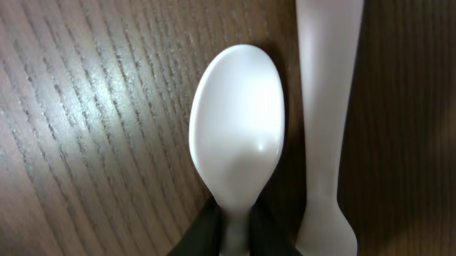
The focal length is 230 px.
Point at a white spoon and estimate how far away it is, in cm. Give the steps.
Location: (236, 132)
Edges: (190, 149), (281, 149)
Size in the image = 281 - 190 = 91 px
Real size: about 3.3 cm
Distance = focal length * real size / size in the image = 230 * 3.3 / 91 = 8.3 cm
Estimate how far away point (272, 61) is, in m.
0.078
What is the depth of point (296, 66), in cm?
8.2
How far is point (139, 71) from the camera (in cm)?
8.0
